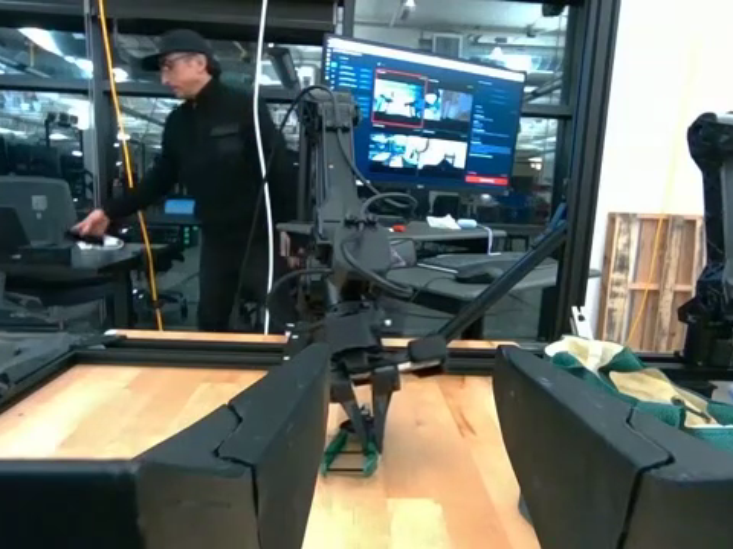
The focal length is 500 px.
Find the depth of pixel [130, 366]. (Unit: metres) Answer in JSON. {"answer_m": 0.72}
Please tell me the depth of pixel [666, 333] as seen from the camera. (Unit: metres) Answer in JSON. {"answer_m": 3.44}
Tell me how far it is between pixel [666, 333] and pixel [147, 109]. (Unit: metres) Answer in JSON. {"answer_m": 3.91}
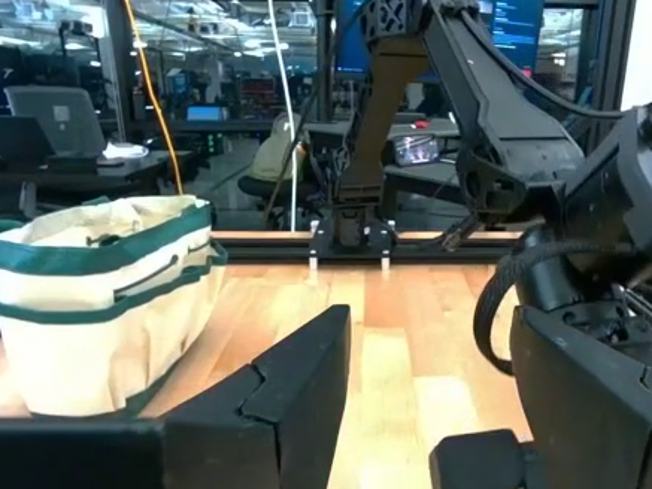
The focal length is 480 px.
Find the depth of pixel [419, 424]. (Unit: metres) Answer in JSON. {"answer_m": 0.38}
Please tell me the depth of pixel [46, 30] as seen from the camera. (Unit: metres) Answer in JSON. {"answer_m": 3.58}
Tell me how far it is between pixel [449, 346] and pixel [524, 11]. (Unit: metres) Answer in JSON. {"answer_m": 1.21}
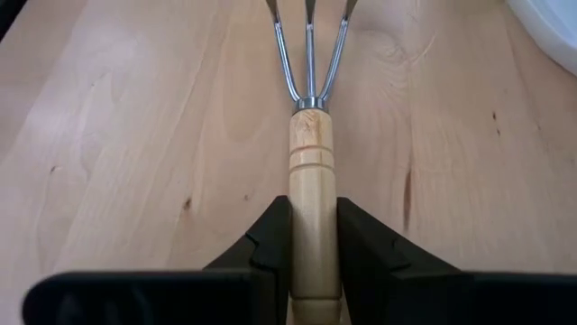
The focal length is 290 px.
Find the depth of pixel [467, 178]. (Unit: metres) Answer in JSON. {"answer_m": 0.11}
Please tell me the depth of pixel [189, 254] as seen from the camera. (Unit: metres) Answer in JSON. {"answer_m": 0.11}
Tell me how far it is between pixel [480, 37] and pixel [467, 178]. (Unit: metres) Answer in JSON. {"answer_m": 0.07}
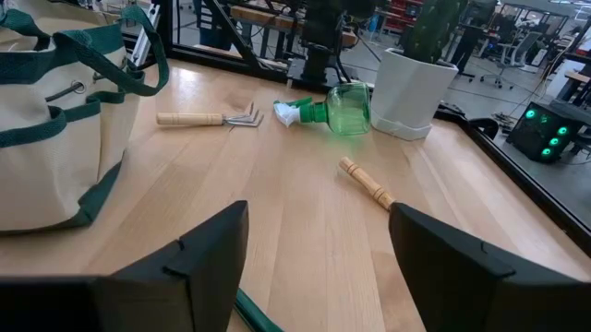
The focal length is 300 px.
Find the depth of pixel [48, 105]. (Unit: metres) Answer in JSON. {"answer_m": 0.19}
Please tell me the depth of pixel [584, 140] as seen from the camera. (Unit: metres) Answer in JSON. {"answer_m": 2.90}
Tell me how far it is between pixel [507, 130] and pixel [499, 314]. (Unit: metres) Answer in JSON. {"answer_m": 3.98}
